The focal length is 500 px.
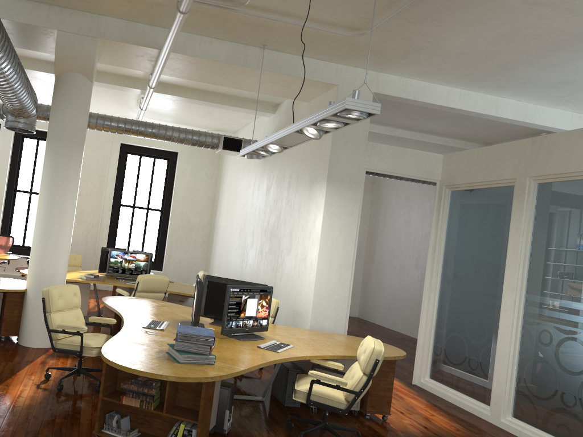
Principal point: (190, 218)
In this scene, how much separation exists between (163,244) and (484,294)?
8.68 meters

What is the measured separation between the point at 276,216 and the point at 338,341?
3.39m

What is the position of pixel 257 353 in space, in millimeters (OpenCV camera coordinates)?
(623, 1253, 4698)

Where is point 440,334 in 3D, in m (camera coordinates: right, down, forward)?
(3.54, 1.65, 7.14)

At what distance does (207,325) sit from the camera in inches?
230

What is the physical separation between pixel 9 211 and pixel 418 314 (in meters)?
10.5

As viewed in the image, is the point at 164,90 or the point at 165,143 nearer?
the point at 164,90

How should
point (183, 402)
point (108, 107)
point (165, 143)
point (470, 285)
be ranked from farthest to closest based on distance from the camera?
point (165, 143) → point (108, 107) → point (470, 285) → point (183, 402)

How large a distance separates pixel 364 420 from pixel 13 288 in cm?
455

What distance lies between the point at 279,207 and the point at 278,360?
4.65 metres

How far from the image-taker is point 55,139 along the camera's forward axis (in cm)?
677

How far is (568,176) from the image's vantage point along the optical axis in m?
5.46

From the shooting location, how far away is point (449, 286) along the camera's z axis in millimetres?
7103

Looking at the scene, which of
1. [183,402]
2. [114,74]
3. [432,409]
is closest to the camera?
[183,402]

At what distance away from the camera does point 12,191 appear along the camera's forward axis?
13.1 meters

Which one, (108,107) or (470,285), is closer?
(470,285)

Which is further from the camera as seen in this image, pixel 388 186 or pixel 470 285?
pixel 388 186

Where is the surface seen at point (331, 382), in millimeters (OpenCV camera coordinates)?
(1224, 1427, 4400)

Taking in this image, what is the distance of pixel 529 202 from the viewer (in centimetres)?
590

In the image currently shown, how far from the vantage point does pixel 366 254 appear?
14.7 m

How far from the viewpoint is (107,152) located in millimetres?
13187

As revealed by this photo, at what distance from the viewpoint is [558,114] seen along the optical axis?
786cm

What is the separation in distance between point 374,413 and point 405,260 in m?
8.21
